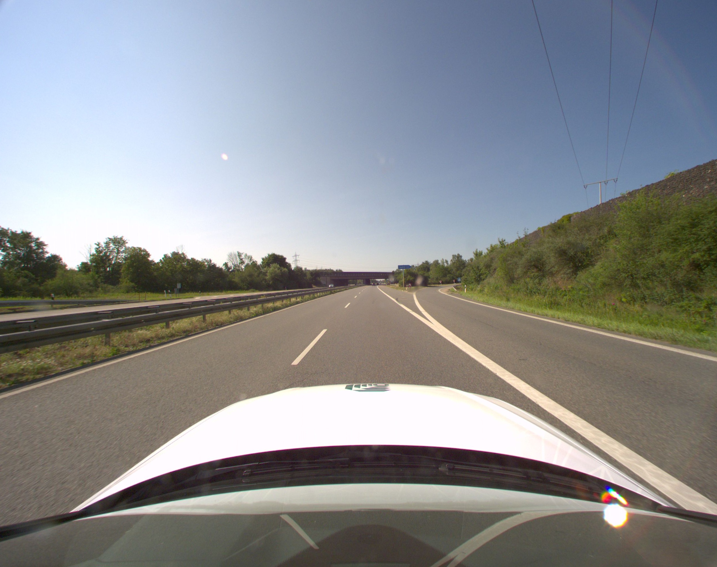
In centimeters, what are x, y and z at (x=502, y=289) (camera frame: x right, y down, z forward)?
(1409, 73, 2713)

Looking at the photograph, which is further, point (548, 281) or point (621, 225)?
point (548, 281)

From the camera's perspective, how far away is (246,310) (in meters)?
15.2

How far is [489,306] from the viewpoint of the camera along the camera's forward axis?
16938mm

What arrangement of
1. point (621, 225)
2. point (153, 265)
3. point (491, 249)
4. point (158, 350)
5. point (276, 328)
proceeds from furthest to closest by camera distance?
point (153, 265)
point (491, 249)
point (621, 225)
point (276, 328)
point (158, 350)

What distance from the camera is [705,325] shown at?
26.3 ft

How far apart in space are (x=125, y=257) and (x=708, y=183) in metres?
98.0

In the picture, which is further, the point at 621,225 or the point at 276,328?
the point at 621,225

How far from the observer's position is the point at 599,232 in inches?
688

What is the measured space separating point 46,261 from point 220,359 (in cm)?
9598

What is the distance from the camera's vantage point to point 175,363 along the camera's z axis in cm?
522

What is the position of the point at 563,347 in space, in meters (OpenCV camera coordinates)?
(4.56, 1.46, 6.11)

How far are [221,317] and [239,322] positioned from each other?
1132 millimetres

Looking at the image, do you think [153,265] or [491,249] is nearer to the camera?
[491,249]

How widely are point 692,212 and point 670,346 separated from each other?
24.2ft

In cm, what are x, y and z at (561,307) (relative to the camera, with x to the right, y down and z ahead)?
(1083, 138, 1464)

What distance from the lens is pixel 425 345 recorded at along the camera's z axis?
21.5 ft

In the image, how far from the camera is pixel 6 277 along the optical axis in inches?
2135

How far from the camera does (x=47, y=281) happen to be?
173 ft

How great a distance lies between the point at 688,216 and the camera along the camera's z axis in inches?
383

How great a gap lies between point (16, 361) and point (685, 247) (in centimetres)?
1982

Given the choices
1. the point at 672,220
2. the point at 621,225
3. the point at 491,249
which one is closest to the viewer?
the point at 672,220

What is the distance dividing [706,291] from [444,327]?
916 centimetres
